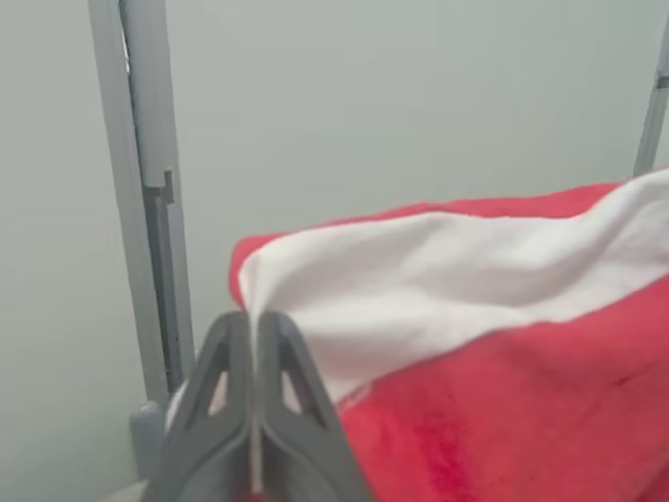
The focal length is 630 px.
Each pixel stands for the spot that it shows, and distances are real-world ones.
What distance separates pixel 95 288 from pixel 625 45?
1.016 metres

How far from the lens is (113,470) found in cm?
71.5

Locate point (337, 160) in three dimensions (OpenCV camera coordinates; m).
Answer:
(0.002, -0.113, 0.809)

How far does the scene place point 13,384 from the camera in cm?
59.4

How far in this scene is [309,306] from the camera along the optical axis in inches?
4.37

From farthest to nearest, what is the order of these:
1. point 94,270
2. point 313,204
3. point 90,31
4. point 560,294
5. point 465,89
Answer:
point 465,89
point 313,204
point 94,270
point 90,31
point 560,294

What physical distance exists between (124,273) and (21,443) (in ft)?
0.684

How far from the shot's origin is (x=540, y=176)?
3.725ft

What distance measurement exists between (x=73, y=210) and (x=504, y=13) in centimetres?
66.4

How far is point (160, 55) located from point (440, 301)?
0.558 metres

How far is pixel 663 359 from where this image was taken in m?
0.145

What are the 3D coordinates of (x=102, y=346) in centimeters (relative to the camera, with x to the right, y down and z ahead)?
(-25.2, 10.4, 65.8)

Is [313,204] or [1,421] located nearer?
[1,421]

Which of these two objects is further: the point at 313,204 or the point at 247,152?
the point at 313,204

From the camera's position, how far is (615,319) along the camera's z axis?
143 millimetres

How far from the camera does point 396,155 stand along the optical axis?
2.884 feet

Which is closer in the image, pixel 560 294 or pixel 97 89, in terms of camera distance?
pixel 560 294

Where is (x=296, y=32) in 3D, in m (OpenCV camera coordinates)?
(-0.043, -0.239, 0.706)

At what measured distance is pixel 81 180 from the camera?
0.590 meters

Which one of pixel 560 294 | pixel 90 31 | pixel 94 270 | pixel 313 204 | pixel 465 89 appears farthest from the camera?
pixel 465 89

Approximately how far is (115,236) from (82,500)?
31.6cm

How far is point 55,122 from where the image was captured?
55.6 centimetres

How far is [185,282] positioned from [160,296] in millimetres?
34
